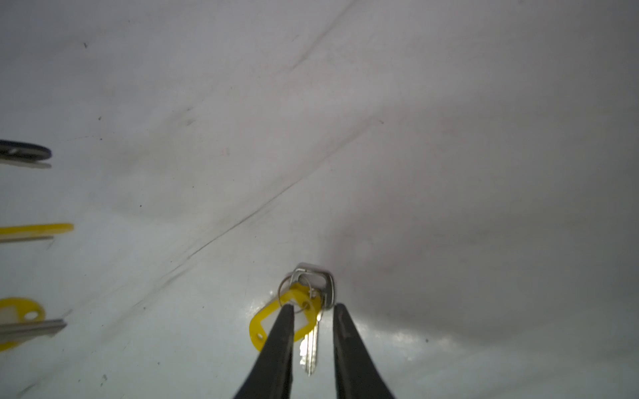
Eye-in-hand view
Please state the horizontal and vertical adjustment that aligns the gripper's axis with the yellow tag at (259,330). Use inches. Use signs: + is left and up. [1.1, -1.5]
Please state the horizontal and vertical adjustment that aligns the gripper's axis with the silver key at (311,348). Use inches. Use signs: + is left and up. [-0.1, -1.6]
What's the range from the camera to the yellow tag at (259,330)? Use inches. 5.0
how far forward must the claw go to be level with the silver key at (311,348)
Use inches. 0.4
